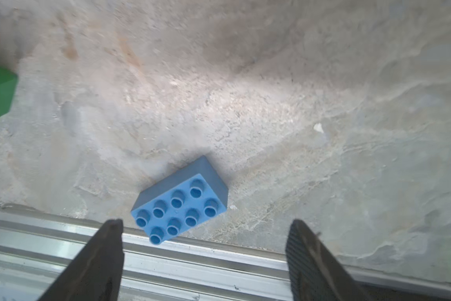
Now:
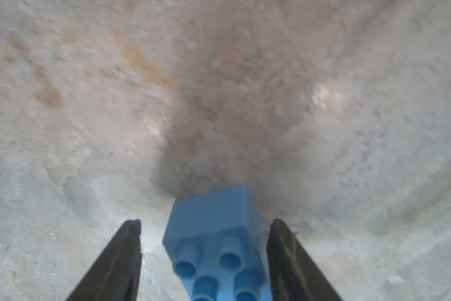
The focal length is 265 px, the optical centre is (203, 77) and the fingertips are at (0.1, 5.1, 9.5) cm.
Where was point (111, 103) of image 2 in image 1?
[104, 67]
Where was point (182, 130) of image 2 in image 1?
[140, 94]
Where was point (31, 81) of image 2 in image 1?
[62, 40]
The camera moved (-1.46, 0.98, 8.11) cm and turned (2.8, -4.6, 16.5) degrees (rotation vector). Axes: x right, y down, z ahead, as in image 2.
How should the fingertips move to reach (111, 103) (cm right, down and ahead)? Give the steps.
In image 1: (104, 67)
Lens distortion: small
With the camera's turn undone = (104, 67) rotated by (-2.8, 4.6, -16.5) degrees = (130, 105)
Shift in x = 130 − 111 = 19 px
Pixels from centre = 130 − 203 = -73 px
Depth = (focal length × move right − pixels from centre × move ahead) / shift = (265 × (-1.46) − (-73) × 8.11) / 19 = (-386.9 − (-592.03)) / 19 = 205.13 / 19 = 10.8 cm
Right of the camera = (x − centre x) × depth / focal length = (111 − 203) × 10.8 / 265 = -3.7 cm
Down from the camera = (y − centre y) × depth / focal length = (103 − 77) × 10.8 / 265 = 1.1 cm
From the fingertips = (right, down, depth) − fingertips = (-3.7, 1.1, 10.8) − (0.1, 5.1, 9.5) = (-3.8, -4.0, 1.3) cm
Between the fingers? no
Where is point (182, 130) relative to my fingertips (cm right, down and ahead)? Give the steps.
In image 1: (140, 94)
Lens distortion: small, but non-square pixels can throw off triangulation
Depth by eye ≈ 10.1 cm
Right of the camera = (x − centre x) × depth / focal length = (182 − 203) × 10.1 / 265 = -0.8 cm
Down from the camera = (y − centre y) × depth / focal length = (130 − 77) × 10.1 / 265 = 2.0 cm
From the fingertips = (right, down, depth) − fingertips = (-0.8, 2.0, 10.1) − (0.1, 5.1, 9.5) = (-0.9, -3.1, 0.6) cm
Between the fingers? no
